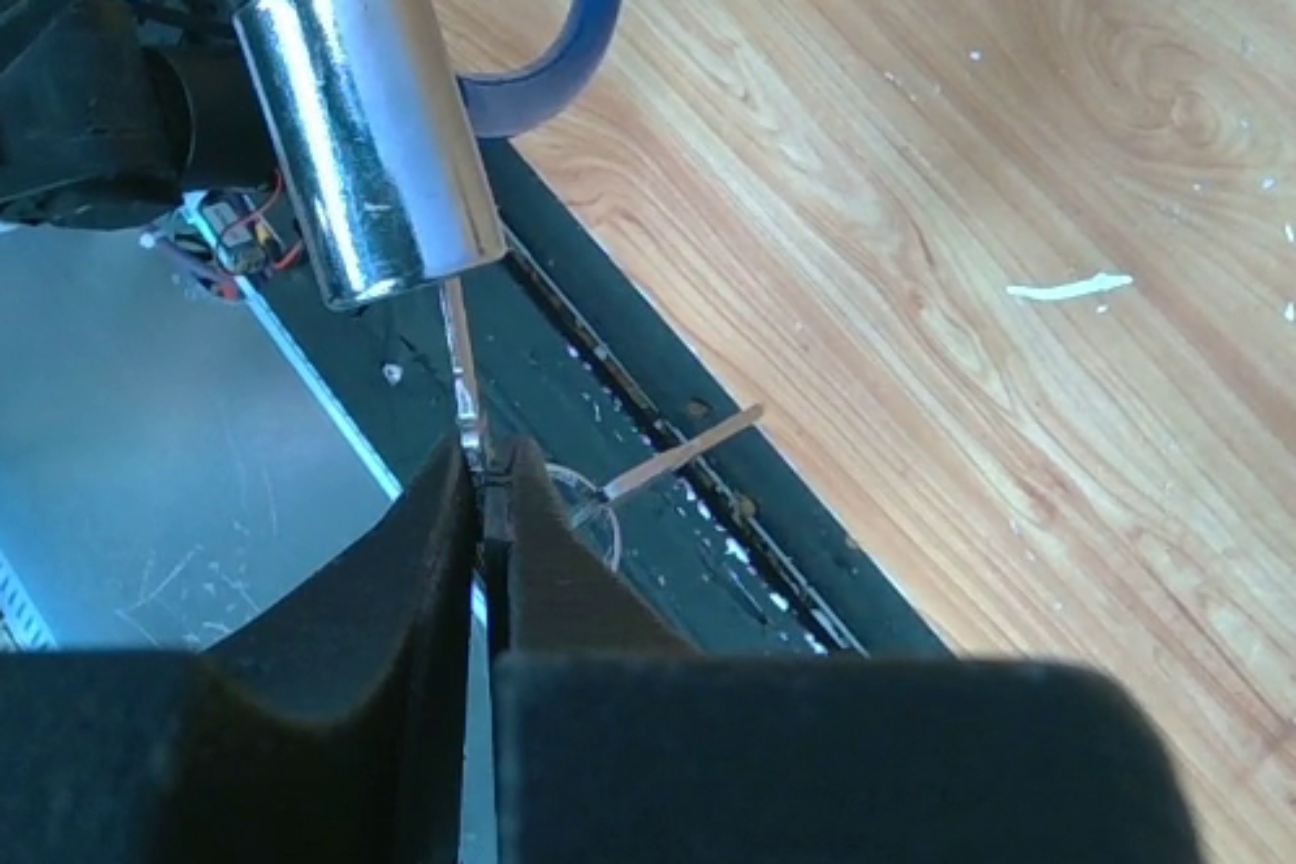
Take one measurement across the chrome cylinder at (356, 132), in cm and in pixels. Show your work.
Physical span ≈ 2.3 cm
Opposite edges: (280, 157), (459, 100)
Span in the image = √((459 - 280)² + (157 - 100)²) = 188 px
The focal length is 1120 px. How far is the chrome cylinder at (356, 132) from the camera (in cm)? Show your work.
Depth = focal length · physical span / span in the image = 1120 · 2.3 / 188 = 13.7 cm
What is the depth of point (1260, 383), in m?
0.302
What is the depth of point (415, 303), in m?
0.480
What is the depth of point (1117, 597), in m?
0.334
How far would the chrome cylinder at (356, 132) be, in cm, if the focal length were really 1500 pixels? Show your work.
Depth = focal length · physical span / span in the image = 1500 · 2.3 / 188 = 18.4 cm
